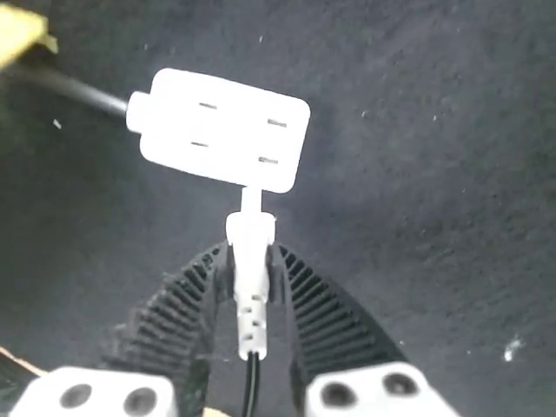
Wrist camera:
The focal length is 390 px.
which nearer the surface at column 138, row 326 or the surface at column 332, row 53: the surface at column 138, row 326
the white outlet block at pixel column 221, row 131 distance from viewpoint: 126 mm
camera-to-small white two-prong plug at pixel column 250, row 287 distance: 124 mm
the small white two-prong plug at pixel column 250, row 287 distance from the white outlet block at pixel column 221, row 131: 50 mm
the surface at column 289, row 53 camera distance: 128 mm
